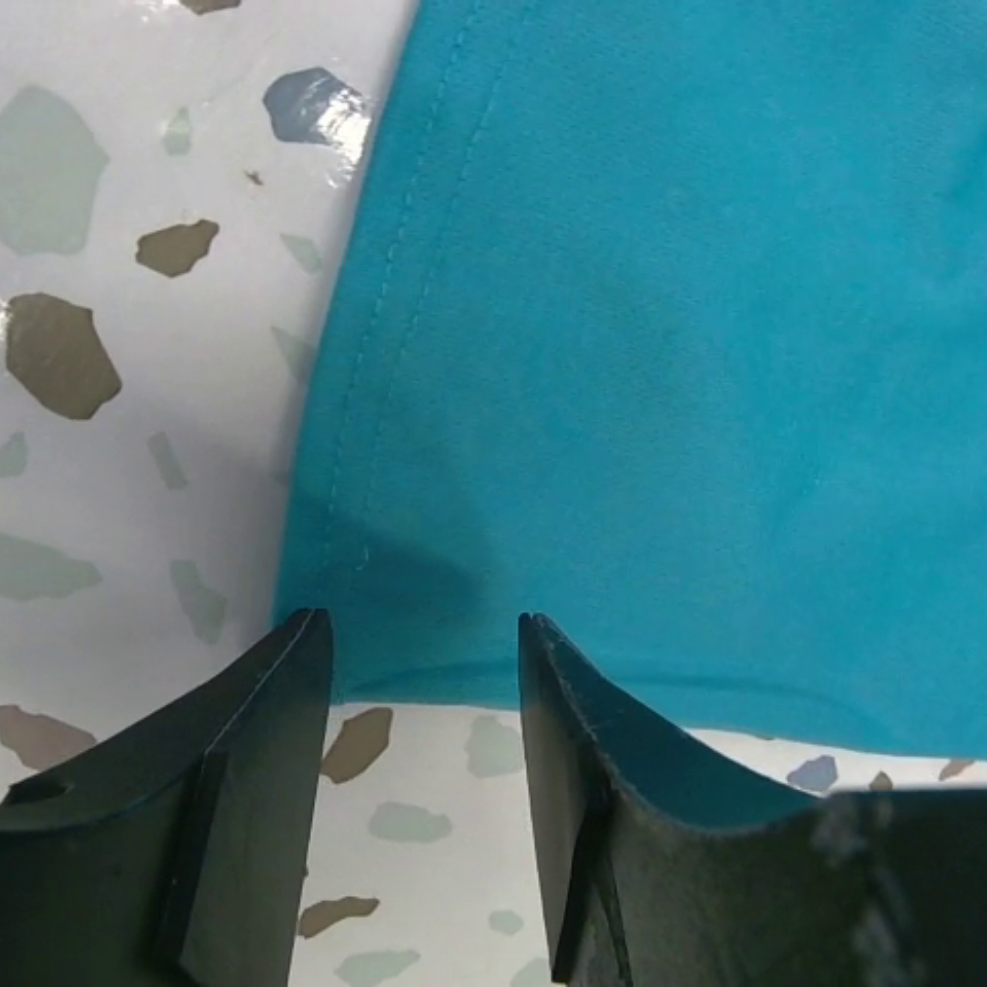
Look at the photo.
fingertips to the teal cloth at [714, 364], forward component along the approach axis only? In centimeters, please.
Measured along the approach axis, the fingertips are short of the teal cloth at [714, 364] by 5.2 cm.

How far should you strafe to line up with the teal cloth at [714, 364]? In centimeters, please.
To line the gripper up with the teal cloth at [714, 364], it needs to move 6.1 cm to the right.

